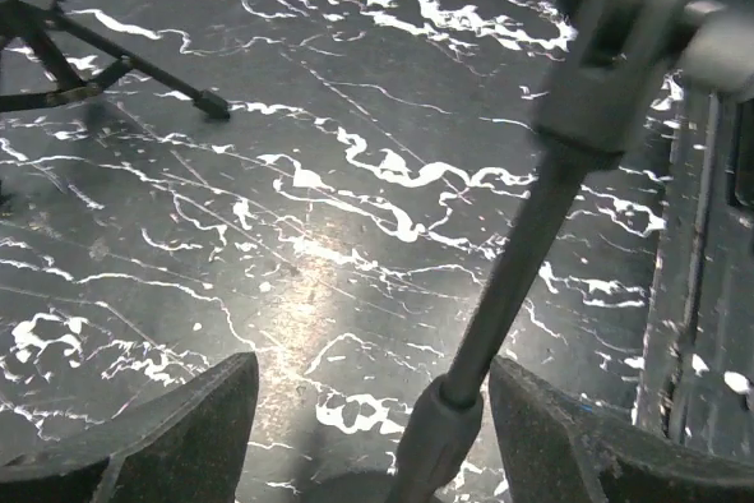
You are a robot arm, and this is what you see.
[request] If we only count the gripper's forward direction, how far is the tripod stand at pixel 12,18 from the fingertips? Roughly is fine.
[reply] That'd be 19 centimetres.
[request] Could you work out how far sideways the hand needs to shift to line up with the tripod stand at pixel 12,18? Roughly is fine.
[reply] From here, 19 centimetres left.
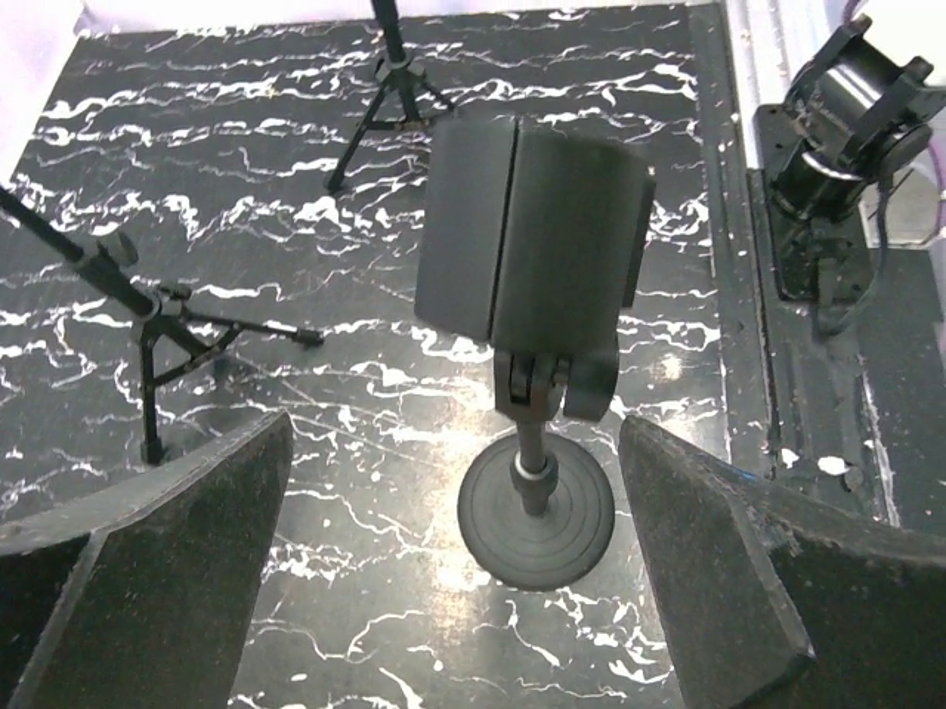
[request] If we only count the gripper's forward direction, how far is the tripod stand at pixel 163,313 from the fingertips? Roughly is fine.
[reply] That'd be 20 centimetres.
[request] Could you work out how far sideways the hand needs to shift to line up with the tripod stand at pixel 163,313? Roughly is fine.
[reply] From here, 21 centimetres left.
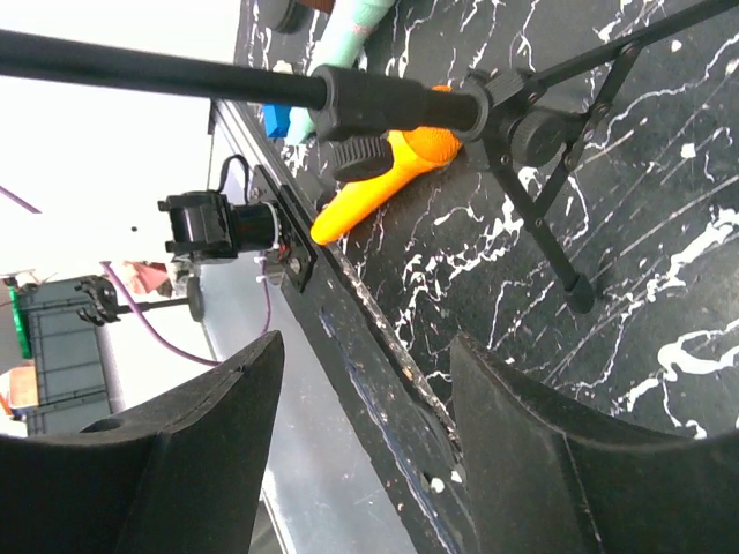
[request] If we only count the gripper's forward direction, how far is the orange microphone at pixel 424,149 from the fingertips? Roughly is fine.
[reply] That'd be 18 centimetres.
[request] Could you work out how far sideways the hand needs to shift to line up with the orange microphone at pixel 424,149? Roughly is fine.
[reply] From here, 4 centimetres right.
